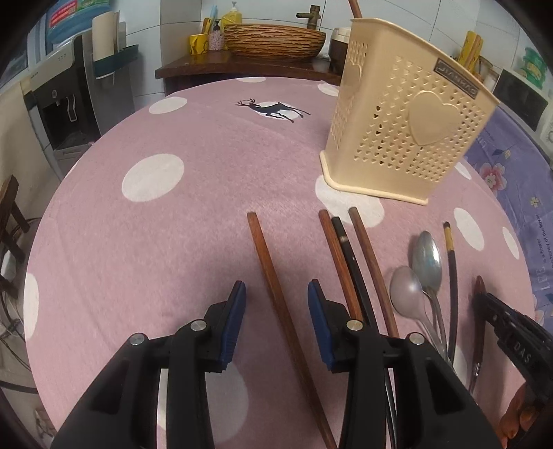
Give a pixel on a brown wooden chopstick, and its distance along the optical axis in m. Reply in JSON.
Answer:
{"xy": [276, 296], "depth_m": 0.130}

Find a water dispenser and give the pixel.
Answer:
[58, 103]

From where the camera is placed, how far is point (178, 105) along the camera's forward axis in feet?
0.904

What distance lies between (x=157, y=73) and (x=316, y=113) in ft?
2.069

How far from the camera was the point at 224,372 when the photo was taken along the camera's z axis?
99mm

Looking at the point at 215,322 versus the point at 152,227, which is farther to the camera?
the point at 152,227

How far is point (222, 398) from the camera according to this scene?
0.090 meters

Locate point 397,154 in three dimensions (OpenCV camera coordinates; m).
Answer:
(0.106, -0.068, 0.156)

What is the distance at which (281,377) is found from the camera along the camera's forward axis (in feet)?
0.333

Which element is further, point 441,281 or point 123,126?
point 123,126

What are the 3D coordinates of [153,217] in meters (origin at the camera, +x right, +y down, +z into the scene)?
(-0.101, -0.012, 0.152)

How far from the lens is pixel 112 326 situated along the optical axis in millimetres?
100

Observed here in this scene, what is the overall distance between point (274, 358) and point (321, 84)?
52.0cm

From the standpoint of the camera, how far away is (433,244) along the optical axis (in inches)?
5.76

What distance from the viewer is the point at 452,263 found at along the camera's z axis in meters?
0.157

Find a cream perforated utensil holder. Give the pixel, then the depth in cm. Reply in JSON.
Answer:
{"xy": [407, 114], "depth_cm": 11.9}

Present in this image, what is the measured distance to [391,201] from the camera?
0.646 feet

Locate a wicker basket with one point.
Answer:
(272, 37)

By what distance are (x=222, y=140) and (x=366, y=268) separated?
199 millimetres

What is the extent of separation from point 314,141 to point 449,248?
0.654 ft

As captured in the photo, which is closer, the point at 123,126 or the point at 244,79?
the point at 123,126
